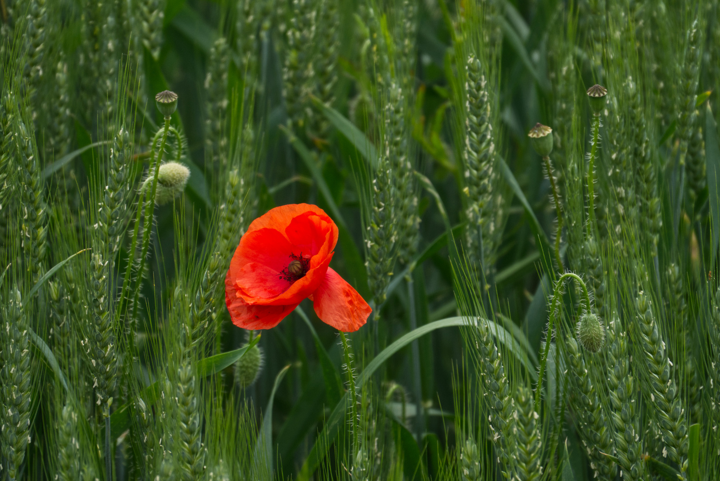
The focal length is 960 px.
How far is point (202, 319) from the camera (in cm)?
45.5
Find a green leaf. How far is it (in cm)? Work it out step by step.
Pixel: (155, 387)
Edges: (110, 423), (258, 337)
Span in the image = √((258 - 110)² + (423 - 337)²) = 171 px
Physical span ≈ 8.3 cm
Distance from the camera = focal length · physical span / span in the image = 960 · 8.3 / 171 = 46.6 cm
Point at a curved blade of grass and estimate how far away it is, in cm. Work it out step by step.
Pixel: (267, 426)
Edges: (260, 462), (285, 366)
Span in the image = √((285 - 260)² + (462 - 366)²) = 99 px
Physical span ≈ 4.9 cm
Distance from the camera = focal length · physical span / span in the image = 960 · 4.9 / 99 = 47.5 cm
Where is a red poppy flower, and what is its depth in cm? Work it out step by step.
Pixel: (290, 271)
Edges: (235, 250), (369, 306)
Span in the image = √((369 - 235)² + (306 - 250)²) = 145 px
Physical span ≈ 6.8 cm
Distance from the camera = focal length · physical span / span in the image = 960 · 6.8 / 145 = 45.0 cm
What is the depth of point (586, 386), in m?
0.451
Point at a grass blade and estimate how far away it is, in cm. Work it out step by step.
Pixel: (528, 212)
Edges: (500, 157), (551, 271)
Span in the image = √((551 - 500)² + (271 - 157)²) = 125 px
Physical span ≈ 7.1 cm
Distance from the camera = focal length · physical span / span in the image = 960 · 7.1 / 125 = 54.5 cm
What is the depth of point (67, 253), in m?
0.479
